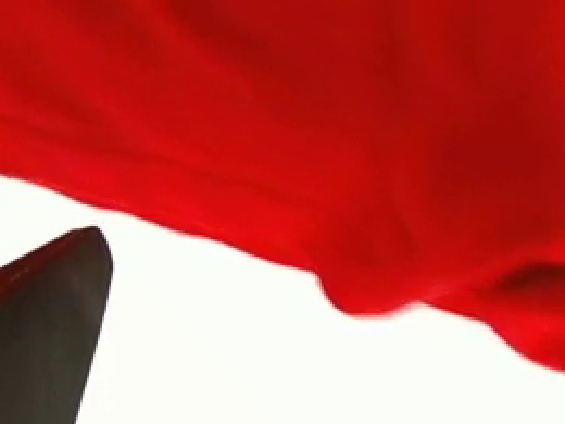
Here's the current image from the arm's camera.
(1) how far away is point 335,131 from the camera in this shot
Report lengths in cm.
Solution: 16.1
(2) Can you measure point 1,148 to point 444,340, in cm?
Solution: 12.8
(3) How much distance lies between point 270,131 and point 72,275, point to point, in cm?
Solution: 5.0
